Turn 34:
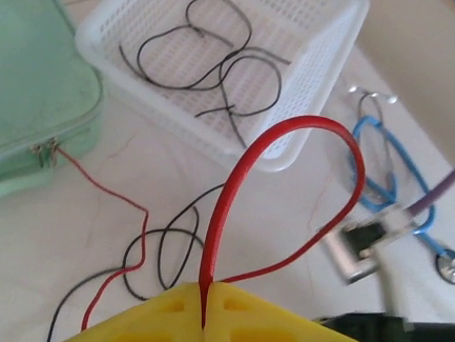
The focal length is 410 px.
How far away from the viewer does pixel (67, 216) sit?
approx. 435mm
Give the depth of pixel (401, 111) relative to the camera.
approx. 654mm
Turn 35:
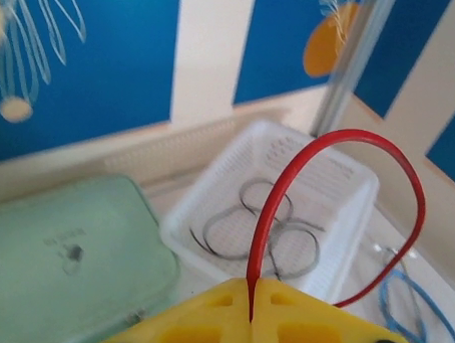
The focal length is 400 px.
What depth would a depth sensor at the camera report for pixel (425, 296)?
approx. 672mm
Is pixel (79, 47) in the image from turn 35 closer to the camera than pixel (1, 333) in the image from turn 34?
no
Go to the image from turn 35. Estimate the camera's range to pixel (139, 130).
approx. 667mm
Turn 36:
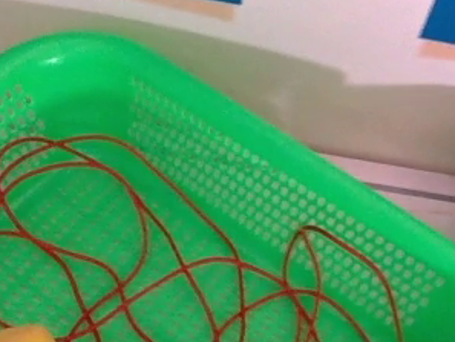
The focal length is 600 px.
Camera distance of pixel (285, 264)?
approx. 420mm
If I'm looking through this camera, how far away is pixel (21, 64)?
approx. 402mm
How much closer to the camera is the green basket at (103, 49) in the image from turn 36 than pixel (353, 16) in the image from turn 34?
148mm
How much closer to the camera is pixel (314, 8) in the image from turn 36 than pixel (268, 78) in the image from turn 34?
200mm
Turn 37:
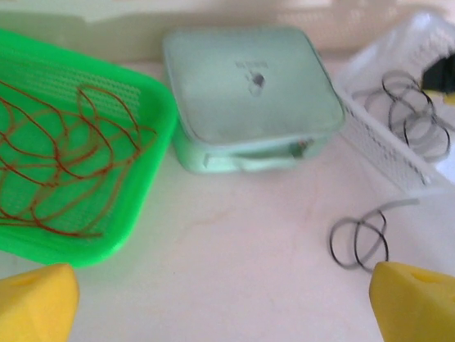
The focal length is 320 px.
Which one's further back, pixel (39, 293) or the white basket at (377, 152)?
the white basket at (377, 152)
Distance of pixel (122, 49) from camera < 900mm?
yes
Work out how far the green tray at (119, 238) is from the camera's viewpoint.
approx. 337mm
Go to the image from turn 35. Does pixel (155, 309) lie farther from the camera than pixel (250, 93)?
no
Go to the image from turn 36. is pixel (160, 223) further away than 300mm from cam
yes
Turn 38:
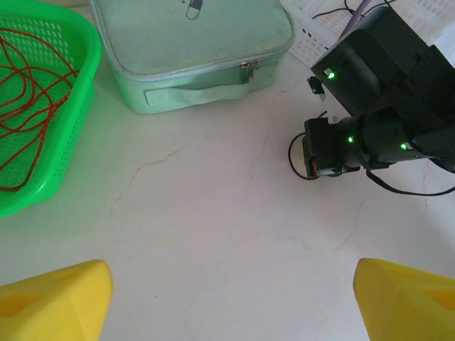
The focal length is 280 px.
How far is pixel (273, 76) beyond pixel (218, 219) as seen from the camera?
approx. 60mm
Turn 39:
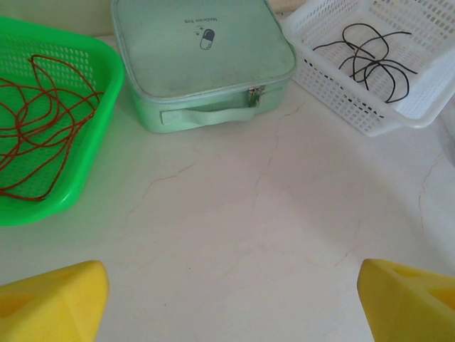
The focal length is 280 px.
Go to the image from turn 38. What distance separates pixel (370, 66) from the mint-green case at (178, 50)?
approx. 234mm
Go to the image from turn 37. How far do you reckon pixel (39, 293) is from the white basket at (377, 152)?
approx. 543mm
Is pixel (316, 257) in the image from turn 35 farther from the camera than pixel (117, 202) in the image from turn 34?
yes
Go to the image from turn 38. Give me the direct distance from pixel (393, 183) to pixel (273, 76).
approx. 244mm
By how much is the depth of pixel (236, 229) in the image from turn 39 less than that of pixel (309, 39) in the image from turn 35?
320mm
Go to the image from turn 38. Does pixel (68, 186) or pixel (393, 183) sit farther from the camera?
pixel (393, 183)
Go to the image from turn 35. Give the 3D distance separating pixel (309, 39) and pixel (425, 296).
approx. 502mm
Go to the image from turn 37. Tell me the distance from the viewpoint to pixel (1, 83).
approx. 477mm
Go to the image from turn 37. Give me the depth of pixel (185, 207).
approx. 468mm
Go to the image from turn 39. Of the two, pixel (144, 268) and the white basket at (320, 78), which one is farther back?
the white basket at (320, 78)
